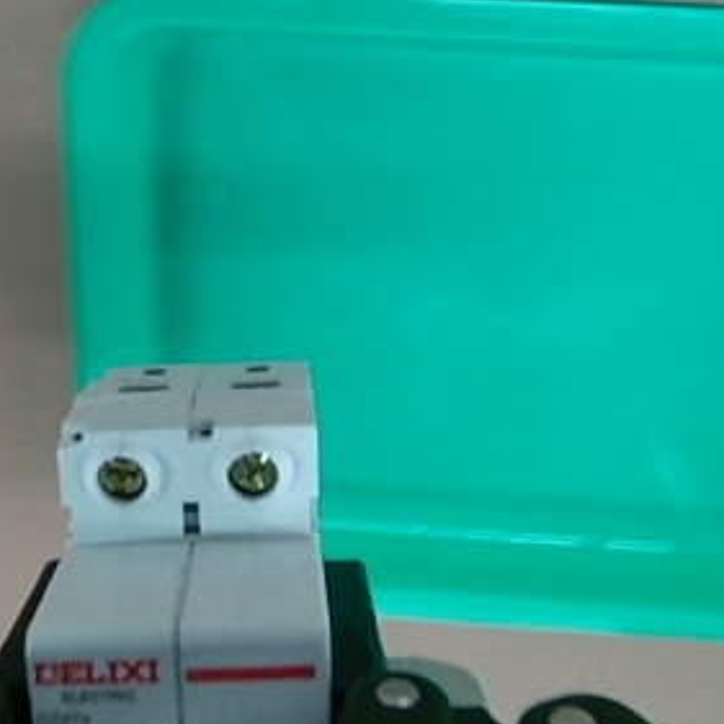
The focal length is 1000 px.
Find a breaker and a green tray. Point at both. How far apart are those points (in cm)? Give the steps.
Breaker: pixel (179, 632), depth ≈ 12.2 cm
Green tray: pixel (632, 282), depth ≈ 38.2 cm
Gap in the image plane ≈ 15.4 cm
Depth gap = 38.2 − 12.2 = 26.0 cm
Total distance = √(gap in the image plane² + depth gap²) = √(15.4² + 26.0²) = 30.2 cm
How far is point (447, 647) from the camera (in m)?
0.467
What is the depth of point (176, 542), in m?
0.140
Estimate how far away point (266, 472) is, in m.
0.141
